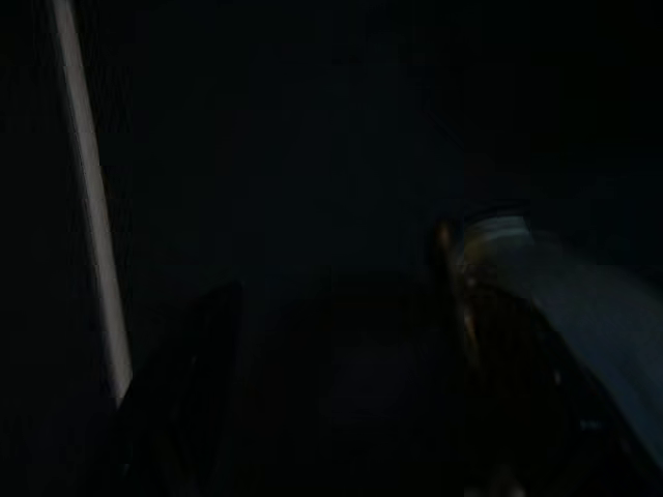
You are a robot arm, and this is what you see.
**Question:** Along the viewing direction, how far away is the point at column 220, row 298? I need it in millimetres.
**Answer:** 91 millimetres.

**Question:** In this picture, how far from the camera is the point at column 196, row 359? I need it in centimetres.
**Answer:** 7.7 centimetres.

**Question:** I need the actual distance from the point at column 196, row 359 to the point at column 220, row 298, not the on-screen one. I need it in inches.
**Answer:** 0.7 inches.

